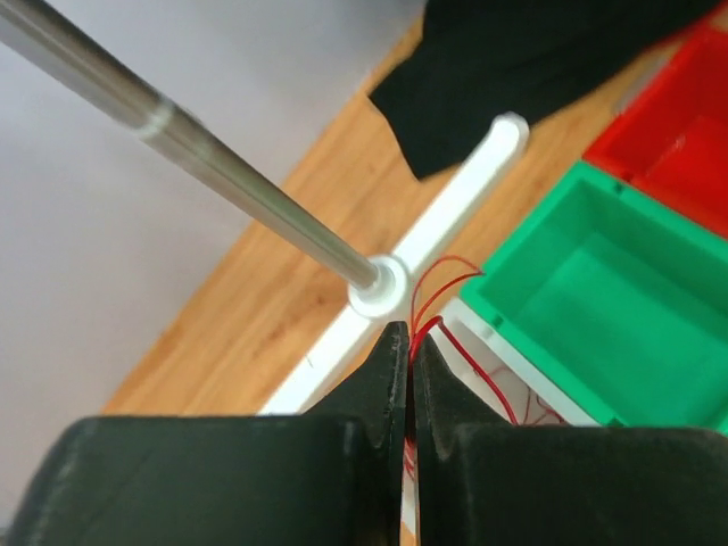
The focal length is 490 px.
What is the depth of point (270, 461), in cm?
3.3
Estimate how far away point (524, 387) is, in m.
0.359
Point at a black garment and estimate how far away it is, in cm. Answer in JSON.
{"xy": [513, 56], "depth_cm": 42.3}
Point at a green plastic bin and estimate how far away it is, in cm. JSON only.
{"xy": [675, 332], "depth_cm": 33.0}
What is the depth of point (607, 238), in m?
0.365
